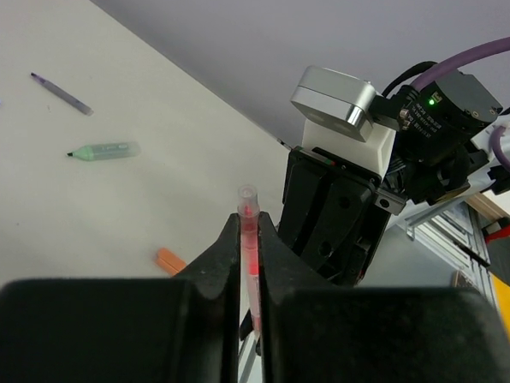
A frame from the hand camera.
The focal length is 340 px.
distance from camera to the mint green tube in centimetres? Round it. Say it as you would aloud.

fifty centimetres

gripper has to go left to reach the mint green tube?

yep

